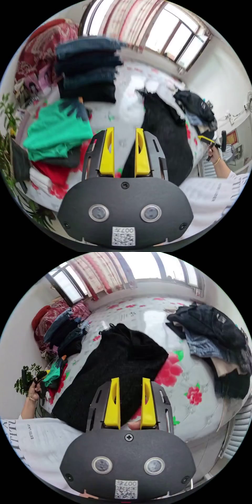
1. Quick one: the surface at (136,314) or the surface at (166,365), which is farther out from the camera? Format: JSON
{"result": "surface at (136,314)"}
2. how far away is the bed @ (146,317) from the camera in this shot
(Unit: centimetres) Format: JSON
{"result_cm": 48.4}
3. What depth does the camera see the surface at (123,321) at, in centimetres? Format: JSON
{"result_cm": 54.8}
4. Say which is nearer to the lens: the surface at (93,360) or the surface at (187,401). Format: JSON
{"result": "surface at (187,401)"}
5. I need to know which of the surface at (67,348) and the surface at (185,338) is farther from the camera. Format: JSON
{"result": "surface at (67,348)"}
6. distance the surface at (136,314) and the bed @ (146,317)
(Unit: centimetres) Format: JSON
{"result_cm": 14.0}
